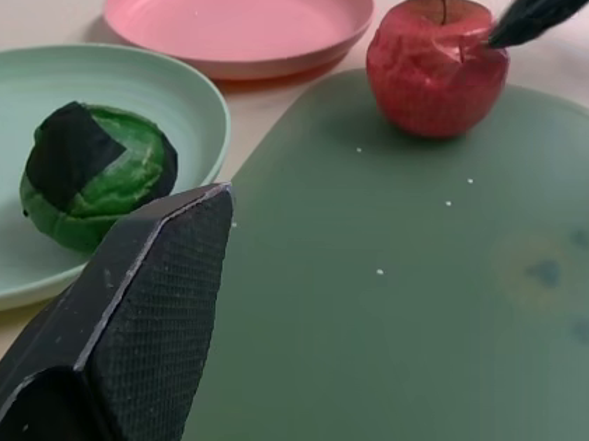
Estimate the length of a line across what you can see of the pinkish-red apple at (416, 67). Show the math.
True size ≈ 7.3 cm
Endpoints: (367, 67), (508, 67)
Size in pixels = 508 - 367 = 141 px
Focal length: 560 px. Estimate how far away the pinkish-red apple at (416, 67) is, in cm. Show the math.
Distance from the camera = focal length × true size / size in pixels = 560 × 7.3 / 141 = 29.0 cm
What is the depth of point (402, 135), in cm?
31.3
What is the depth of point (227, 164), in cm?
28.8
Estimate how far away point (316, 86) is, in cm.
35.3
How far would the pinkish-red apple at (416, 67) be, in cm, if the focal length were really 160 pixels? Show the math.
Distance from the camera = focal length × true size / size in pixels = 160 × 7.3 / 141 = 8.3 cm
